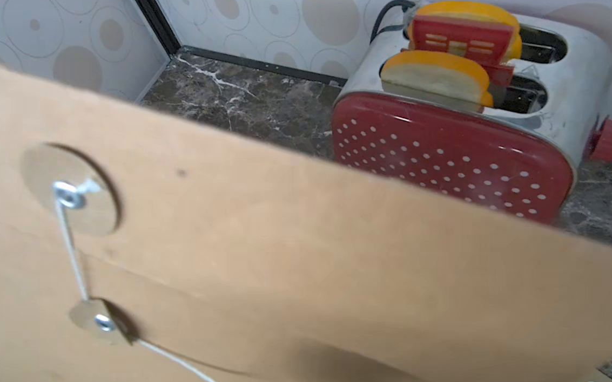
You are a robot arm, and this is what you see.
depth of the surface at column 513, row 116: 35.0 cm
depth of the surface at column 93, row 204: 7.7 cm
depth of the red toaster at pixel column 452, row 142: 36.9 cm
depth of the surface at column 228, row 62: 78.4 cm
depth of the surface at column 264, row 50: 76.5 cm
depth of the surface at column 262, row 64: 76.4 cm
